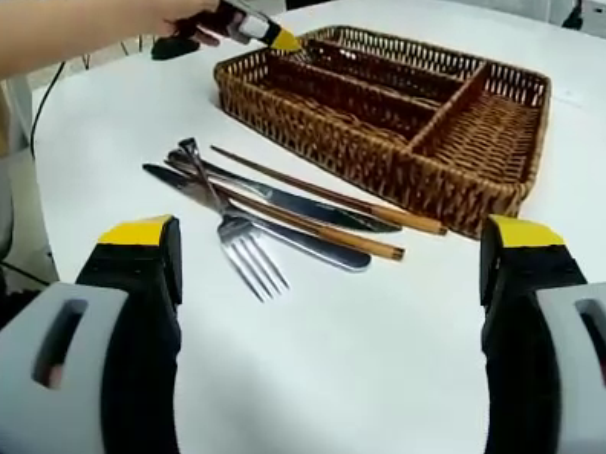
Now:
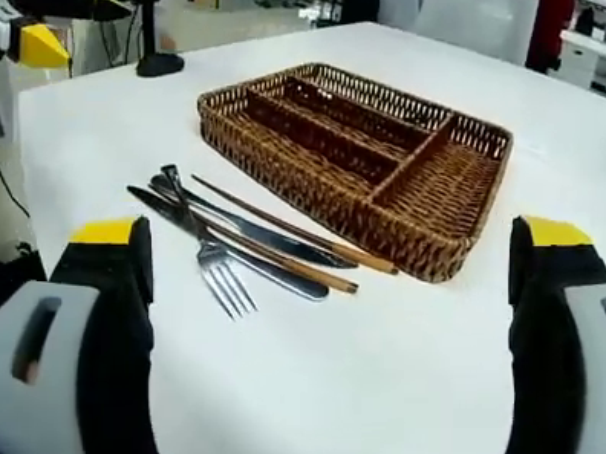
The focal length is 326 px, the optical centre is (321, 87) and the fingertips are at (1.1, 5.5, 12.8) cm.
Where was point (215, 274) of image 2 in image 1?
[239, 250]
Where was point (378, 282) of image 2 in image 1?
[426, 244]
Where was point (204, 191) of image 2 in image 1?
[225, 162]
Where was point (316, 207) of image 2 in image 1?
[349, 167]
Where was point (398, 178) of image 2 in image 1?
[437, 127]
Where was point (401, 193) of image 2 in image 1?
[441, 146]
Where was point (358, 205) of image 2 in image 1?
[397, 157]
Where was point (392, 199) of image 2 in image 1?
[432, 153]
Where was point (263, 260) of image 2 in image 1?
[294, 230]
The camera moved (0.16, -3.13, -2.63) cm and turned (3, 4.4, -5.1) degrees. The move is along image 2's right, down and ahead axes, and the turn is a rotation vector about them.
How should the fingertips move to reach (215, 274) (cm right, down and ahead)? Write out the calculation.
In image 1: (239, 250)
Lens distortion: too large to triangulate
Depth by eye ≈ 21.6 cm
Right of the camera ≈ -8.4 cm
Down from the camera ≈ 14.9 cm
Offset = (right, down, depth) - fingertips = (-8.4, 14.9, 21.6) - (1.1, 5.5, 12.8) = (-9.5, 9.4, 8.8) cm
Is that point where the fingertips would close? no
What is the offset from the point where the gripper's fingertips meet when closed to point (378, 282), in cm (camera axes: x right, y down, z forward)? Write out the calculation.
In image 1: (426, 244)
Lens distortion: too large to triangulate
Depth by eye ≈ 23.0 cm
Right of the camera ≈ 4.7 cm
Down from the camera ≈ 16.1 cm
Offset = (right, down, depth) - fingertips = (4.7, 16.1, 23.0) - (1.1, 5.5, 12.8) = (3.6, 10.6, 10.2) cm
Is that point where the fingertips would close? no
